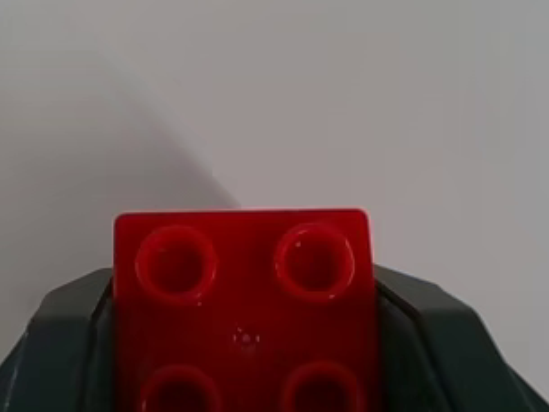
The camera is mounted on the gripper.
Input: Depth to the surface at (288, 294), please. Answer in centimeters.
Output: Roughly 8.2 centimeters
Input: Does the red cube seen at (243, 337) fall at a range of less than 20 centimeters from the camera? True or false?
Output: True
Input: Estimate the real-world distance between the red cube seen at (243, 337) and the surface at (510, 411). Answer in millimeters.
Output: Roughly 29 millimeters
